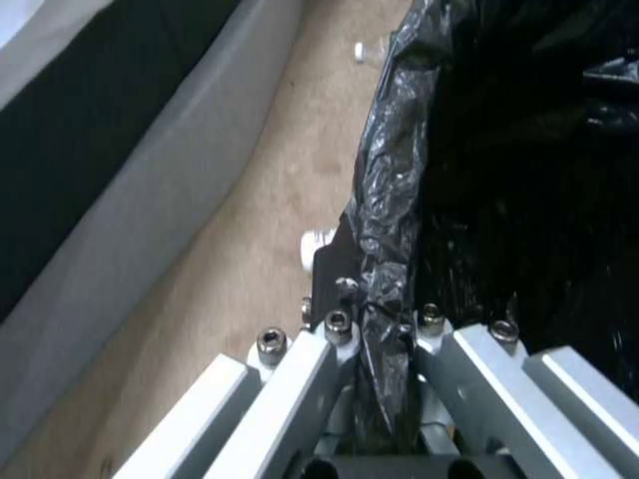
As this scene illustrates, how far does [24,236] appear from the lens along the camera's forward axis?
337 millimetres

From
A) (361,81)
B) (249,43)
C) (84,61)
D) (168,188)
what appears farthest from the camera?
(361,81)

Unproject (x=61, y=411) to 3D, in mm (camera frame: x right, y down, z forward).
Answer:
(-372, 184, 463)

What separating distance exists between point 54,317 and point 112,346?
4.10 inches

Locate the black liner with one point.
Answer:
[382,219]

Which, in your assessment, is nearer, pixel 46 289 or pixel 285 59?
pixel 46 289

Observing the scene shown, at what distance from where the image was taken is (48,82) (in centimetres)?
32.2

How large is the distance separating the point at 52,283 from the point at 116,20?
0.251 meters

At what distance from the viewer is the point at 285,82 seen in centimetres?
78.4

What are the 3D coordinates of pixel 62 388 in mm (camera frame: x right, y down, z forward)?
(-375, 161, 470)

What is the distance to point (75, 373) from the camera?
47.8 cm

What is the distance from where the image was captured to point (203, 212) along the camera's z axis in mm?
582

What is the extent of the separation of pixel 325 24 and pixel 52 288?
77.6cm

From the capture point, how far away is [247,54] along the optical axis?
601mm

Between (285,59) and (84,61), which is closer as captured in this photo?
(84,61)

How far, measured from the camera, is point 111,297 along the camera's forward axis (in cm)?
48.1

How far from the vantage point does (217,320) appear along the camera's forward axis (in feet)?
1.623

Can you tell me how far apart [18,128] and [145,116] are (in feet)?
0.515
